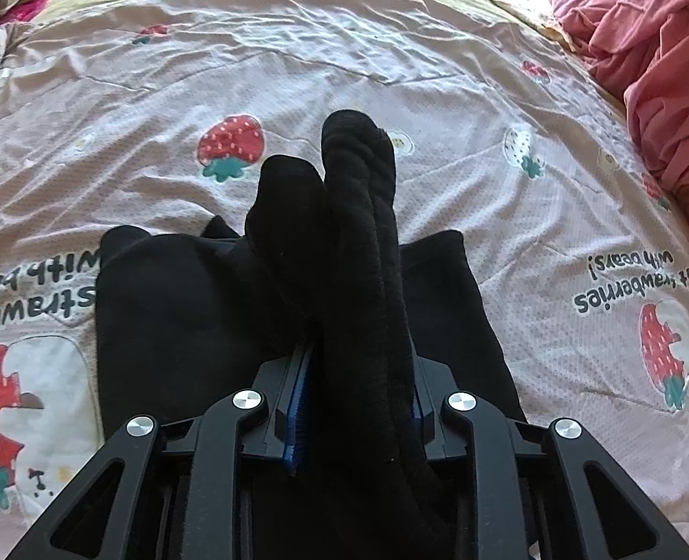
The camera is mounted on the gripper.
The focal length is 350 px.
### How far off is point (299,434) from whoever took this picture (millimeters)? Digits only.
77

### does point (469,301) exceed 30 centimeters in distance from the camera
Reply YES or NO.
NO

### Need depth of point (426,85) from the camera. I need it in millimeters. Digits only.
348

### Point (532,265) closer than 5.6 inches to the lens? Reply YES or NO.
NO

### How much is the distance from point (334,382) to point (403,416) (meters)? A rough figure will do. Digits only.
0.02

